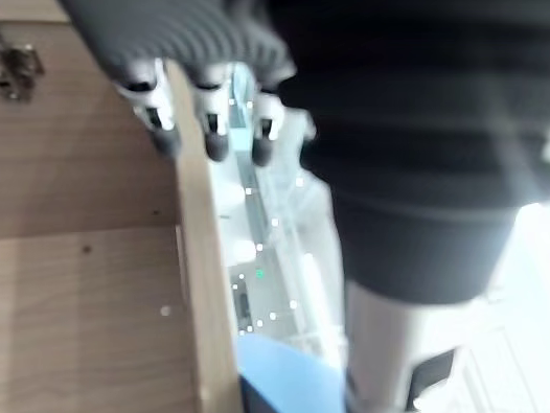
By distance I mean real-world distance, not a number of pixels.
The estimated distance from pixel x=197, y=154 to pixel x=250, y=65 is 8.2 centimeters.
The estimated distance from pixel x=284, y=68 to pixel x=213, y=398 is 10.6 centimeters.
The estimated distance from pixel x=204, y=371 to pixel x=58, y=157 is 24.4 centimeters.
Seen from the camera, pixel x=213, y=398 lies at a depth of 10.6 centimeters.
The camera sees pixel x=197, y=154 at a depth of 15.8 centimeters.
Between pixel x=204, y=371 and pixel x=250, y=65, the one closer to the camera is pixel x=250, y=65.
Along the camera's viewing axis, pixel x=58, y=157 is 26.3 centimeters out.
